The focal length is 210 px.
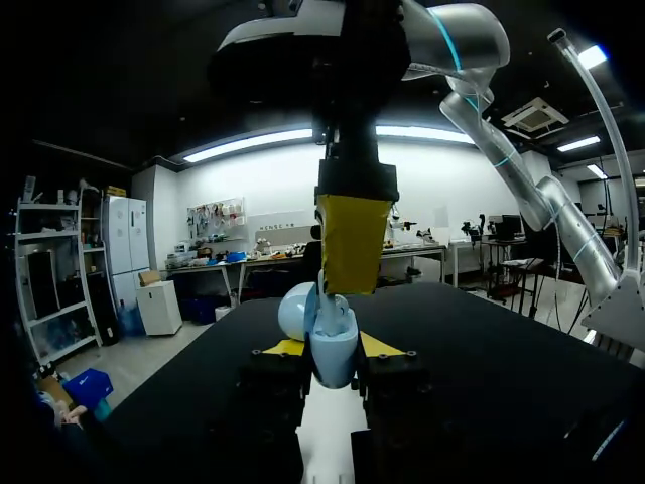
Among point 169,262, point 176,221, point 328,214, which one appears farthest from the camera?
point 176,221

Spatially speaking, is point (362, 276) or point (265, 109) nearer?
point (362, 276)

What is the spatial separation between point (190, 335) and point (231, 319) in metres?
2.138

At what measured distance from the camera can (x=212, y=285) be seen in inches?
115.47

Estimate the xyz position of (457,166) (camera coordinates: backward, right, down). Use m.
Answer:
(-3.081, 2.096, -1.528)

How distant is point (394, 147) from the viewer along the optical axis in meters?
3.081

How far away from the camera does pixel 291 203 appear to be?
10.074 feet

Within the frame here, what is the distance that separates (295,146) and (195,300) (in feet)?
8.975

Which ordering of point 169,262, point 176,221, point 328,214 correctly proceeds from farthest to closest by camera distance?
point 176,221
point 169,262
point 328,214

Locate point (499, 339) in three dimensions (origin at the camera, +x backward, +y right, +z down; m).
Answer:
(-0.264, 0.277, 0.146)

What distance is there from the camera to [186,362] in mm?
269

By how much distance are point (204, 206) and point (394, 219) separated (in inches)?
119.49

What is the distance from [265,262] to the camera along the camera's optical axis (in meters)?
2.543

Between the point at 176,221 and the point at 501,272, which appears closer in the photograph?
the point at 501,272

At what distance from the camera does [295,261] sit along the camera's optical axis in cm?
255.6

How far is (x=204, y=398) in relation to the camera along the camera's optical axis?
0.188 metres

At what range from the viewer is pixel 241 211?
3023 millimetres

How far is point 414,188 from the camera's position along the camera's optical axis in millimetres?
3083

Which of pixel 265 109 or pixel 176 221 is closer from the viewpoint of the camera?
pixel 265 109

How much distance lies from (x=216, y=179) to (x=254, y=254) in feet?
4.962

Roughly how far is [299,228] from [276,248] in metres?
0.452

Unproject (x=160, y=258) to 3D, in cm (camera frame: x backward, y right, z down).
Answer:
(-255.1, -284.2, 7.4)

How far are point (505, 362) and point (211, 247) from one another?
3642 mm
